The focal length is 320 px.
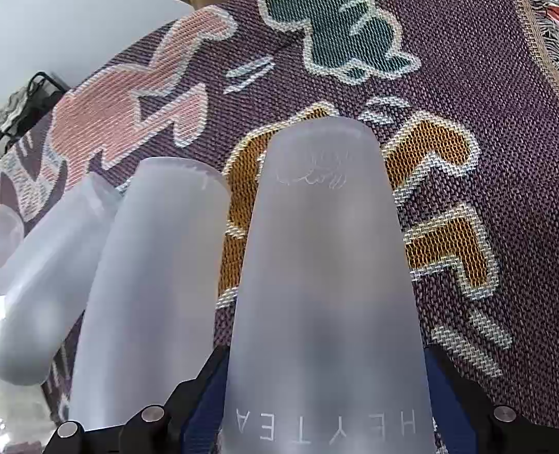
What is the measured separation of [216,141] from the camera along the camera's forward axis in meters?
0.21

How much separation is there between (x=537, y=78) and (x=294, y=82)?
0.17 meters

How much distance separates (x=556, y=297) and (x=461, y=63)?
0.524ft

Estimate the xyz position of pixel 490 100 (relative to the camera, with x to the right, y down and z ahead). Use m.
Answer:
(0.126, -0.085, 0.157)

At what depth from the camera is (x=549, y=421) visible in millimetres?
93

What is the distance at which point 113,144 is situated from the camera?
0.25m

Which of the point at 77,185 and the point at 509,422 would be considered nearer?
the point at 509,422

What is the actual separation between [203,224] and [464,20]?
8.95 inches

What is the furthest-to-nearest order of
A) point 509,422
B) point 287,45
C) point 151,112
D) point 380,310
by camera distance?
point 151,112 → point 287,45 → point 380,310 → point 509,422

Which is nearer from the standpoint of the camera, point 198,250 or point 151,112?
point 198,250

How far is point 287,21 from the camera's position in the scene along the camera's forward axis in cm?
20.5

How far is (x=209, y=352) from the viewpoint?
0.14 meters

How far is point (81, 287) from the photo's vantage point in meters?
0.18

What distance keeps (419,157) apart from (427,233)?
0.04m

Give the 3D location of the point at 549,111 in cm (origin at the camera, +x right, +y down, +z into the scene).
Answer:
(16.8, -8.4, 14.2)

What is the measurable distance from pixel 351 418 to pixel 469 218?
0.396ft

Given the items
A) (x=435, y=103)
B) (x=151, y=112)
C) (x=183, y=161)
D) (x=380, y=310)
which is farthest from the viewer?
(x=151, y=112)

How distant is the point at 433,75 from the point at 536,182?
94 mm

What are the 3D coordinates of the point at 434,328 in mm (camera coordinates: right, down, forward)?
(73, 47, 133)

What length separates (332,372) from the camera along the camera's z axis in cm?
8.0

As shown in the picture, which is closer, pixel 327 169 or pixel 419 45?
pixel 327 169

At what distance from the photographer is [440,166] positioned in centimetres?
15.6

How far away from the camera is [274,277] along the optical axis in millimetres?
103
